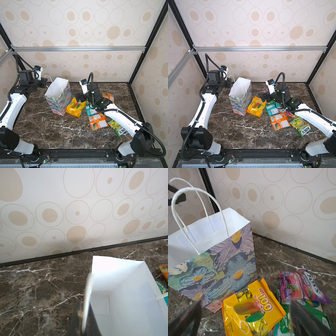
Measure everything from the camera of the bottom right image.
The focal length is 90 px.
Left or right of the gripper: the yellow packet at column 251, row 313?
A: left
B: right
B
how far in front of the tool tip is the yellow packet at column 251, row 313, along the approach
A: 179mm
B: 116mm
B
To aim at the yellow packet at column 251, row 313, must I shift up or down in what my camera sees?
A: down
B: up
A
